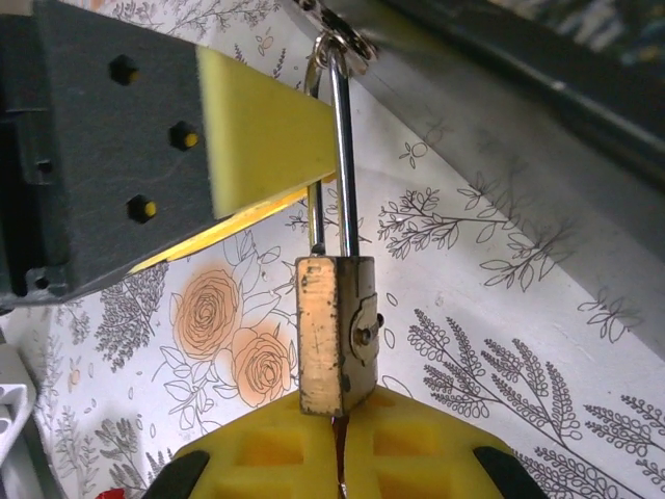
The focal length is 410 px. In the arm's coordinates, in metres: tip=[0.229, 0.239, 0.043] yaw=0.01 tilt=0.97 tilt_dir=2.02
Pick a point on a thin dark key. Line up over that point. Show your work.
Thin dark key: at (338, 426)
Where the gripper would land: (397, 407)
Gap right in the picture ≈ 0.011 m (measured parallel to the ground, though from here the point appears left of the landing spot)
Gap up in the picture ≈ -0.005 m
Picture right, in the arm's axes = (cos(yaw), sin(yaw)) = (cos(0.01), sin(0.01)) = (1.000, 0.010)
Picture up, in the arm's axes = (-sin(yaw), cos(yaw)) = (-0.010, 1.000)
Move = gap right · picture right + gap up · picture up = 0.011 · (1.000, 0.010) + (-0.005) · (-0.010, 1.000) = (0.011, -0.005) m
Target = tip + move = (0.229, 0.239) + (0.011, -0.005) = (0.240, 0.234) m
Distance to move = √(0.011² + (-0.005)²) = 0.012 m
Lined up before the move (within 0.02 m)? 0.012 < 0.02, so yes
